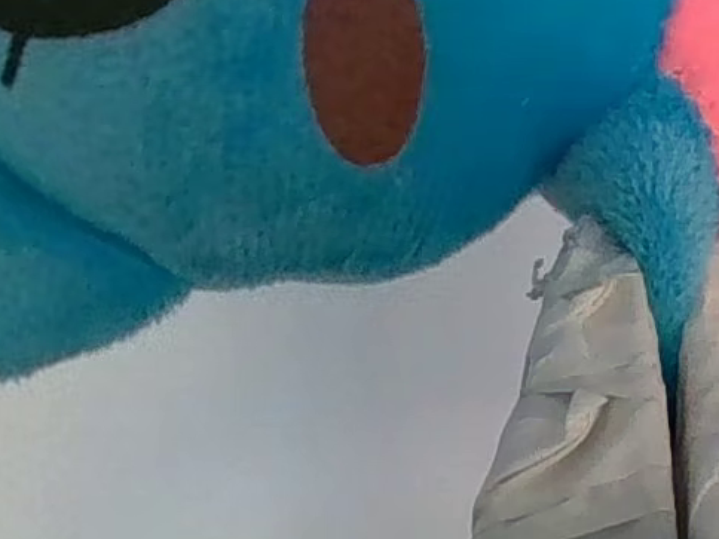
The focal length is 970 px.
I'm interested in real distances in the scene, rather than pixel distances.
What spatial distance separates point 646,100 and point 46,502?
0.541 ft

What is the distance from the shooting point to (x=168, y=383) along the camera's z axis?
0.779 feet

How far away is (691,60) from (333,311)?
0.16 meters

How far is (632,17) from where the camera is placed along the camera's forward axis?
0.10 m

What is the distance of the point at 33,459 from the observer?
22.5 cm

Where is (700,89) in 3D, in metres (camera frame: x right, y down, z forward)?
(0.039, -0.021, 0.105)

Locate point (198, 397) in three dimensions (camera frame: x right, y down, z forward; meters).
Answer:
(-0.036, 0.030, 0.236)

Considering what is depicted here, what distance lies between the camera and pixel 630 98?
0.348 ft

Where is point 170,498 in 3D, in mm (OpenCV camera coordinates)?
(-40, 50, 222)

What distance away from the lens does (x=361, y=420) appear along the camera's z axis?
0.24 m

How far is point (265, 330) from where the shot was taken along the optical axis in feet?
0.81

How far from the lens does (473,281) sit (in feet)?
0.86

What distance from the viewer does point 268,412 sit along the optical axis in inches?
9.25

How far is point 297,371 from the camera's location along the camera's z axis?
242mm

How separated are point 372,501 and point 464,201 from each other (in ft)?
0.43
